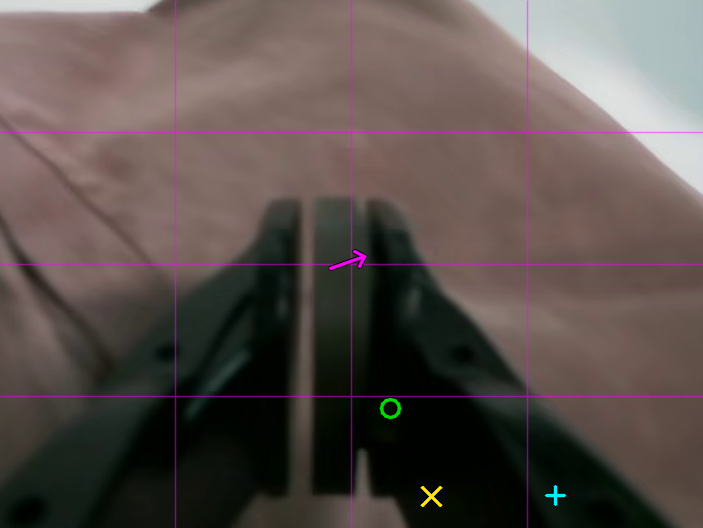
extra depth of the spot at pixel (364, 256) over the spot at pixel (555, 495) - 37 mm.
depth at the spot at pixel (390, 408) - 96 mm.
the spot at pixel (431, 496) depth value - 87 mm.
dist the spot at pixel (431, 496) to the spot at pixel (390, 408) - 14 mm.
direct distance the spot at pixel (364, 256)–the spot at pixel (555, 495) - 47 mm.
